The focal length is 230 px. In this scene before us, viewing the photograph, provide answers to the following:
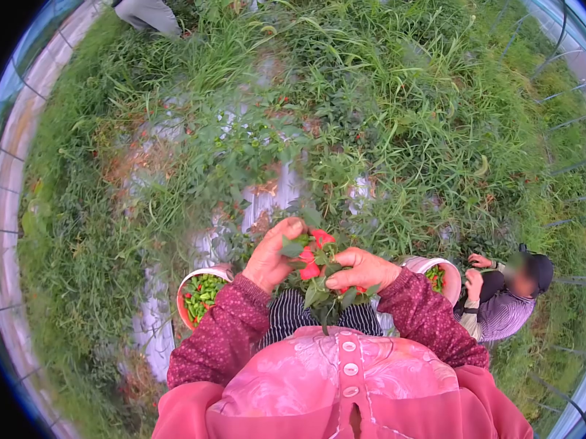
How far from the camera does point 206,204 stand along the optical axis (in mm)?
1149

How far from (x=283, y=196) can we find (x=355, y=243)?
495 millimetres

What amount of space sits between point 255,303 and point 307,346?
137 millimetres

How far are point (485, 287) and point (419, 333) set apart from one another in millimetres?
1209

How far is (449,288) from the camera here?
0.956 m

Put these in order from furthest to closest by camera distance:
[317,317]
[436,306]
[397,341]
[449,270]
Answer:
1. [449,270]
2. [317,317]
3. [436,306]
4. [397,341]

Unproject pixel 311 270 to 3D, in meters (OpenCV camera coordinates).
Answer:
(0.025, 0.069, 0.302)

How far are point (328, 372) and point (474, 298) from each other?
100.8 cm

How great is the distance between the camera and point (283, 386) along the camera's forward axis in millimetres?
173

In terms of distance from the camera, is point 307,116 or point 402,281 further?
point 307,116

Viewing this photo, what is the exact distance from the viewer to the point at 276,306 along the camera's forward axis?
0.778m

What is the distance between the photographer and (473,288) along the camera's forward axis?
75.1 cm

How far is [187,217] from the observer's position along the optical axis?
3.980 ft

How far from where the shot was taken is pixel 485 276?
3.101ft

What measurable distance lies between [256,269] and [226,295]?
65 millimetres

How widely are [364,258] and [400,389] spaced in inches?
7.65

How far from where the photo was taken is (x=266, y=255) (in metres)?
0.346

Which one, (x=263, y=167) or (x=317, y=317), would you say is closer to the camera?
(x=317, y=317)

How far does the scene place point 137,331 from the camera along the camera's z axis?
1120 mm

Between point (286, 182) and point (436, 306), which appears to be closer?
point (436, 306)

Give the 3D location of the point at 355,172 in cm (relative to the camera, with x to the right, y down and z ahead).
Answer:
(23.8, -18.3, 84.0)

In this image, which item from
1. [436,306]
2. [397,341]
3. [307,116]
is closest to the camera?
[397,341]

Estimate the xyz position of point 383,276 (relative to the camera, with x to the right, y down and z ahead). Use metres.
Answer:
(0.128, 0.083, 0.299)
